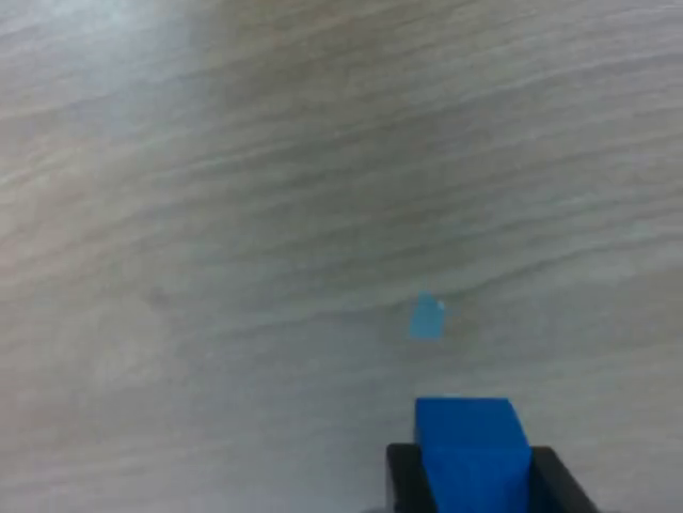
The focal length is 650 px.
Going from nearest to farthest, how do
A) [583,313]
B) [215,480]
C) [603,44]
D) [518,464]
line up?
[518,464]
[603,44]
[583,313]
[215,480]

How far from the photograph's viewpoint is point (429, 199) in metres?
0.198

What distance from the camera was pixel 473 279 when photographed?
20.5 centimetres

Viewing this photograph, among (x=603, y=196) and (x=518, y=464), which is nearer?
(x=518, y=464)

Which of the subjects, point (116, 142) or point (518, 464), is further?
point (116, 142)

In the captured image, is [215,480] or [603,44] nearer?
[603,44]

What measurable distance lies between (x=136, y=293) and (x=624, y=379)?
0.160m

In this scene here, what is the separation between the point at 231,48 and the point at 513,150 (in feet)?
0.286

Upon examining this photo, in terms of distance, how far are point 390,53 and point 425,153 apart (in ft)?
0.099

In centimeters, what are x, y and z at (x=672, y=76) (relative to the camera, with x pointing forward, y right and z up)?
(18.3, 9.2, 5.1)

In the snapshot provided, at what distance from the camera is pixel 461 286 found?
8.10 inches

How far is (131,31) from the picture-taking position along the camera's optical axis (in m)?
0.190

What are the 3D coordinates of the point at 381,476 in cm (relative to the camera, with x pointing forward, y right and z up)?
(22.8, 1.4, -7.6)

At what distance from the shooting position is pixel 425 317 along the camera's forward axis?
0.688 feet

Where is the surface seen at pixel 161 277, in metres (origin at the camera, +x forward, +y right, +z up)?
(0.212, -0.058, -0.006)

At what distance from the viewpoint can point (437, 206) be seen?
199mm

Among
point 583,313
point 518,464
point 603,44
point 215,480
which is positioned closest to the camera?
point 518,464

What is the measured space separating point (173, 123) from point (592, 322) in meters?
0.143

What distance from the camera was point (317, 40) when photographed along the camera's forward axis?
187 millimetres

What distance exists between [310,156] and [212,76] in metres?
0.036

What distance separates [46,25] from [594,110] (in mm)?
159

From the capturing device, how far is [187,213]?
0.671 feet

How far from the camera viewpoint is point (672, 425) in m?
0.215
